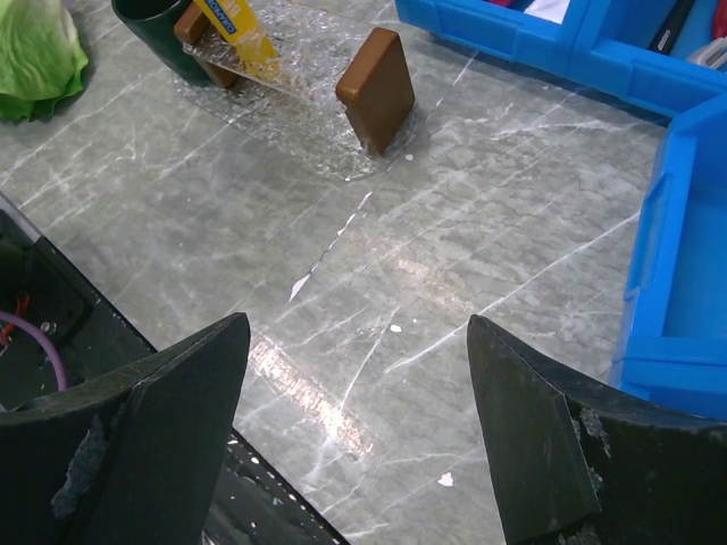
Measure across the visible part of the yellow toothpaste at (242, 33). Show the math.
Actual span ~ 2.8 cm
Opposite edges: (230, 42), (258, 23)
Span in pixels = sqrt((258 - 230)**2 + (42 - 23)**2) = 34 px
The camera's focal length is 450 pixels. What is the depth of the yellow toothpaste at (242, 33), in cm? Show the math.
Distance from the camera = focal length * actual span / span in pixels = 450 * 2.8 / 34 = 37.1 cm
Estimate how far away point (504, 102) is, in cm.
36.3
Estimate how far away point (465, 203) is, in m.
0.346
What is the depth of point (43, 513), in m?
0.062
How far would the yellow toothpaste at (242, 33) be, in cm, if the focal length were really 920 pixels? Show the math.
Distance from the camera = focal length * actual span / span in pixels = 920 * 2.8 / 34 = 75.8 cm
